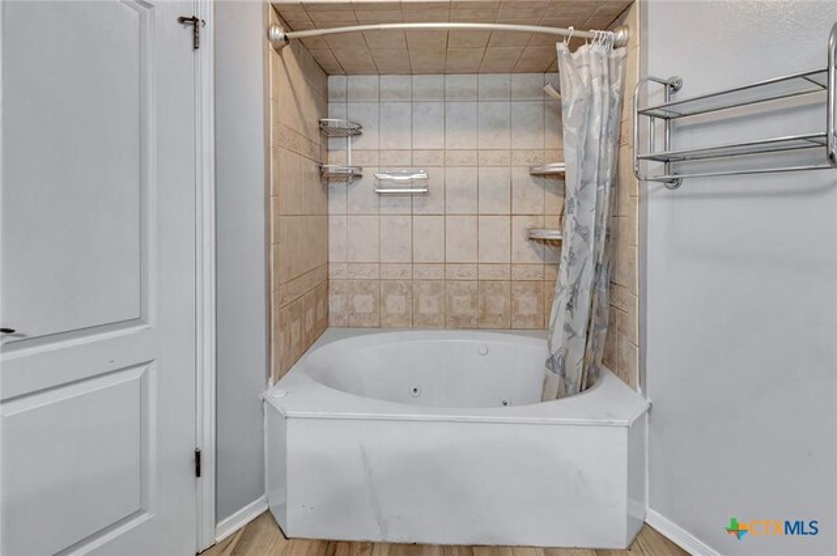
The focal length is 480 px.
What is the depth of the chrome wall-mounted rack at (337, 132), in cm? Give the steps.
Endpoints: (340, 118), (340, 181)
Actual size ≈ 33.7 cm
Apparent size = 181 - 118 = 63 px
Depth = focal length · actual size / apparent size = 480 · 33.7 / 63 = 256.8 cm
